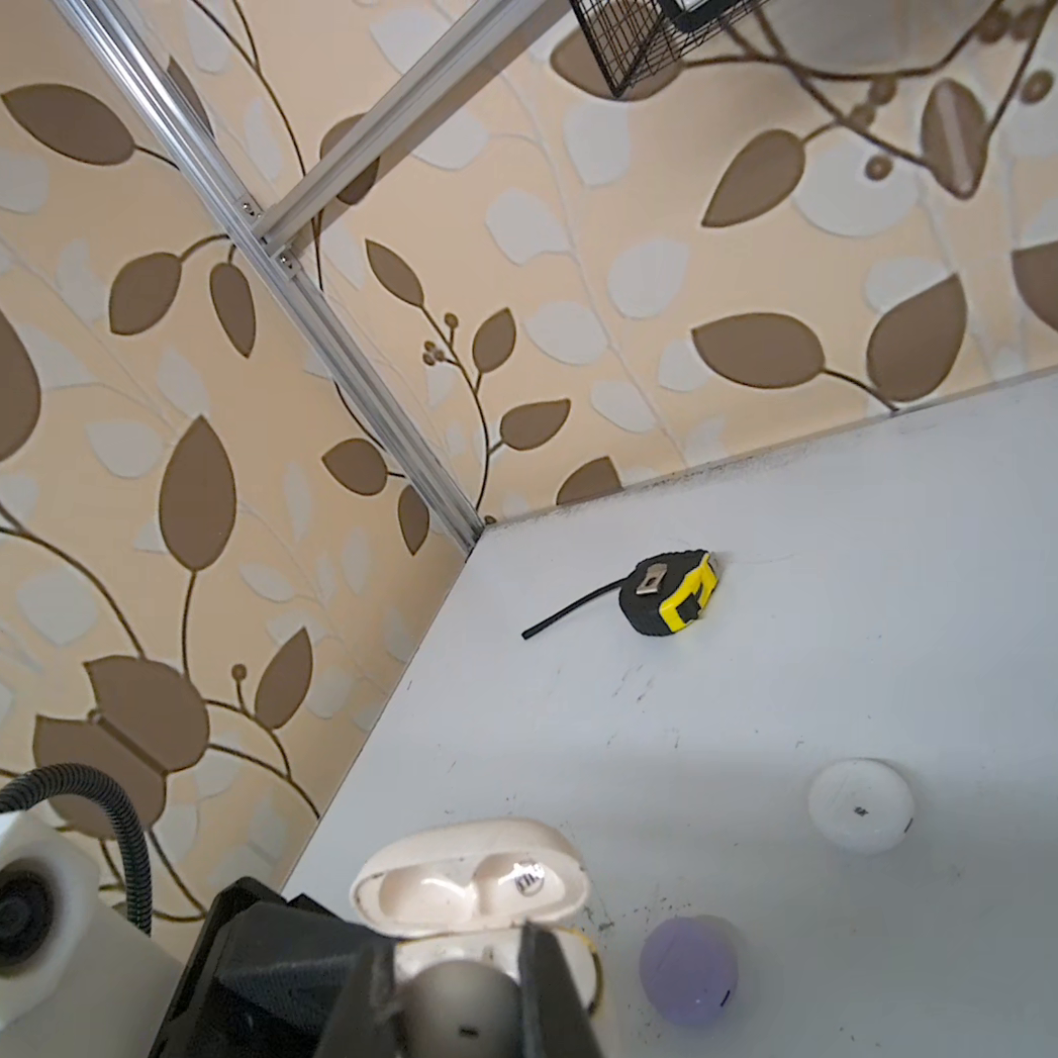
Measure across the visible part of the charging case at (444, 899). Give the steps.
True size ≈ 3.9 cm
Opposite edges: (352, 888), (573, 915)
Size in pixels = √((573 − 352)² + (915 − 888)²) = 223 px
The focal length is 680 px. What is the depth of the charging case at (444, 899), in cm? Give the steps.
Depth = focal length × true size ÷ size in pixels = 680 × 3.9 ÷ 223 = 11.9 cm
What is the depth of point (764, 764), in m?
0.429
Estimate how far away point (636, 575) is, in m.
0.588
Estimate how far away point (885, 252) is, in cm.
52.7
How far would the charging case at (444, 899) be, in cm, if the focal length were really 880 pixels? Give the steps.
Depth = focal length × true size ÷ size in pixels = 880 × 3.9 ÷ 223 = 15.4 cm
